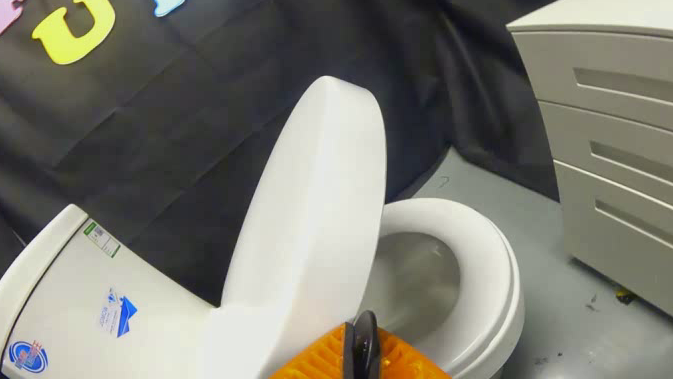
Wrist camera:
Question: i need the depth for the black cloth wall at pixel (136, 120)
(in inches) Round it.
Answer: Roughly 33 in from the viewpoint.

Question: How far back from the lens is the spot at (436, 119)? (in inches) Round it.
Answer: It's 45 in away.

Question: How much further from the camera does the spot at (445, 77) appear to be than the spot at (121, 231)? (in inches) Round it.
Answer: By about 6 in.

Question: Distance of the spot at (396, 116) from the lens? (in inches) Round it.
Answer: 43 in from the camera.

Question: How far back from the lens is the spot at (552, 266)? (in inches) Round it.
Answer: 21 in or so.

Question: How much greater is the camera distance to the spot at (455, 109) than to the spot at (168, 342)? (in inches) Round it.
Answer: 29 in behind.

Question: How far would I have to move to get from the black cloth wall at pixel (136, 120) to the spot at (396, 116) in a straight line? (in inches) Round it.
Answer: Just about 33 in.

